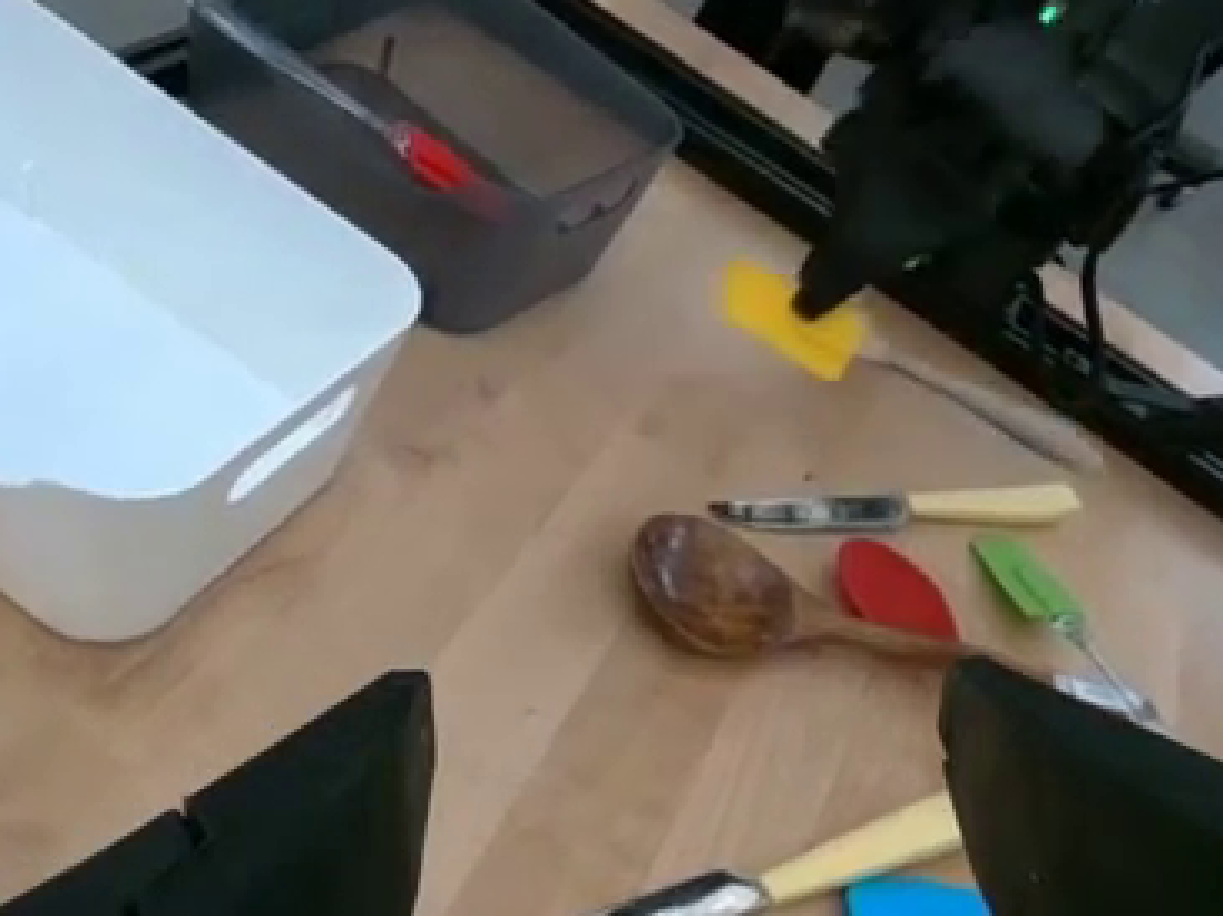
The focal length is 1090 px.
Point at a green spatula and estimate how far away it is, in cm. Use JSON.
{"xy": [1040, 596], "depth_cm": 48.2}
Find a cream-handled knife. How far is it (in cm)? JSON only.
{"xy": [907, 837], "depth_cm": 37.2}
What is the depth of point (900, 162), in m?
0.410
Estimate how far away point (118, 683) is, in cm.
31.2
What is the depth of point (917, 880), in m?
0.371
